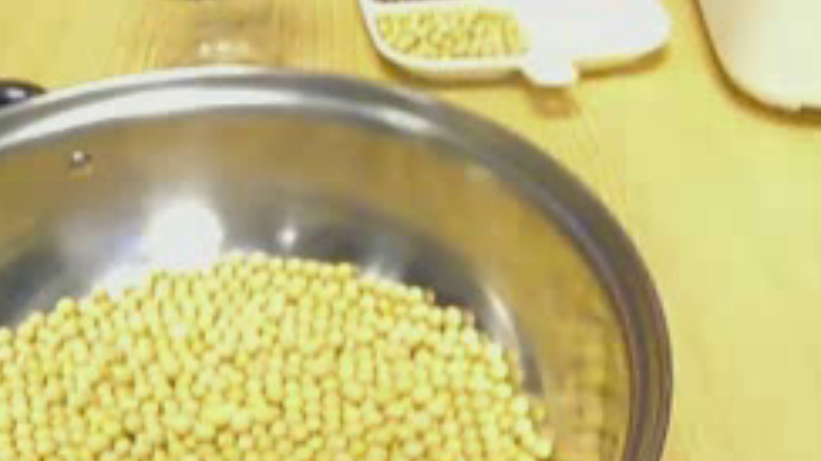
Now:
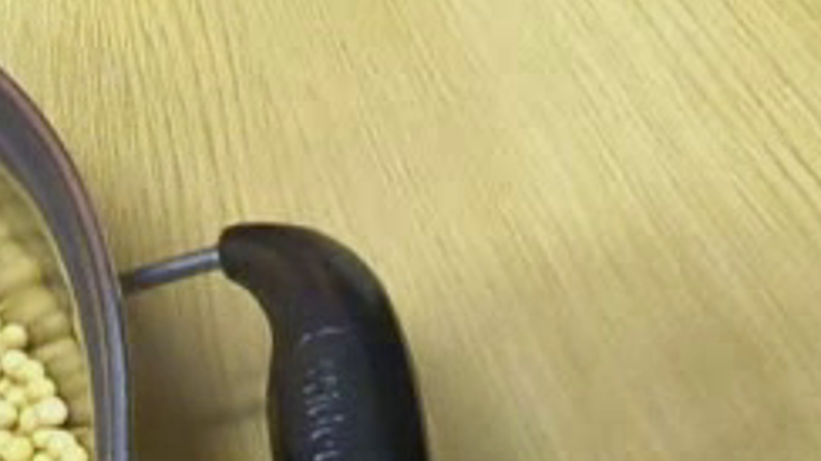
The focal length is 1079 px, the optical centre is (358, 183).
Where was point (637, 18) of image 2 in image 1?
out of view
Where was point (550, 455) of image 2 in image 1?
[787, 408]
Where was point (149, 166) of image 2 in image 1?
hidden
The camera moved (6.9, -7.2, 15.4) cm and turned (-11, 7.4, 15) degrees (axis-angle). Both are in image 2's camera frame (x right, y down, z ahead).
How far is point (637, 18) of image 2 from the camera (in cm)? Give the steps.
Same point in image 1: out of view, so can't triangulate
Depth by eye ~ 27.9 cm
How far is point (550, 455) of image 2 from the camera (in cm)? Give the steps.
Same point in image 1: (787, 408)
Lens distortion: too large to triangulate
Depth by eye ~ 19.4 cm
